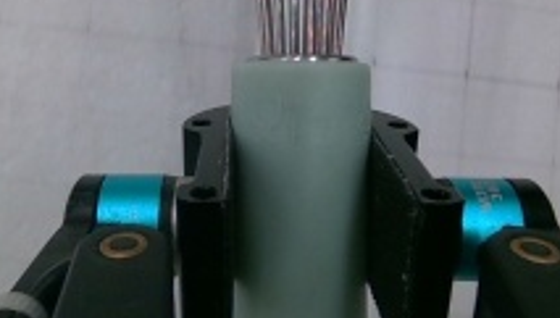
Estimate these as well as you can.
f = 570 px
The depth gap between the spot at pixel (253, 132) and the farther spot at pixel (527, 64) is 0.069 m.
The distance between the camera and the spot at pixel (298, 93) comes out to 0.076 m.
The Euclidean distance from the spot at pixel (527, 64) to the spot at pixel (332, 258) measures 0.096 m.
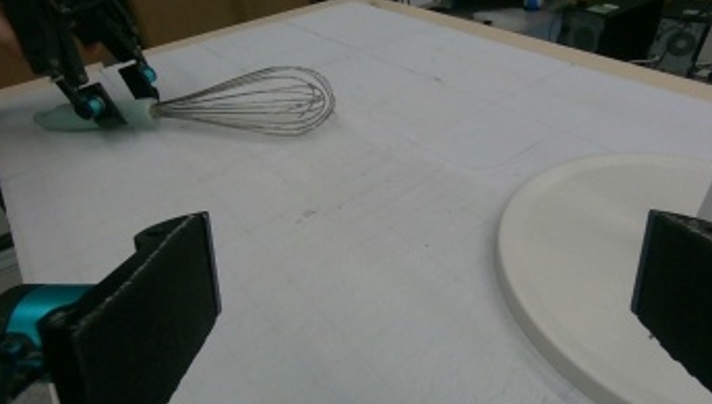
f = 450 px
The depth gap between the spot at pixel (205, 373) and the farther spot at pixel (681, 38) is 1.229 m.
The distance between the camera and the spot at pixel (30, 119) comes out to 0.463 m.
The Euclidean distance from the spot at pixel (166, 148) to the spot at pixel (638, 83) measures 0.435 m.
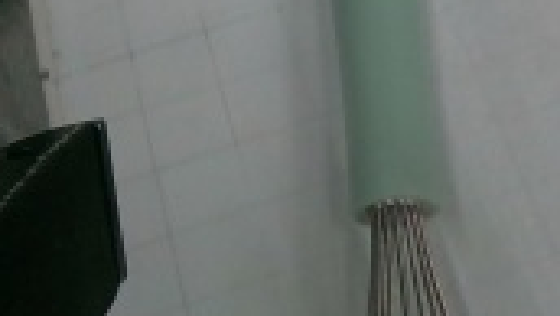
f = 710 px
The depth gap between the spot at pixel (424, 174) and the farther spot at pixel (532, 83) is 0.028 m.
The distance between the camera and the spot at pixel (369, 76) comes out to 0.177 m.
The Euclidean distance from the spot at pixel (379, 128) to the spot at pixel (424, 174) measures 0.016 m.
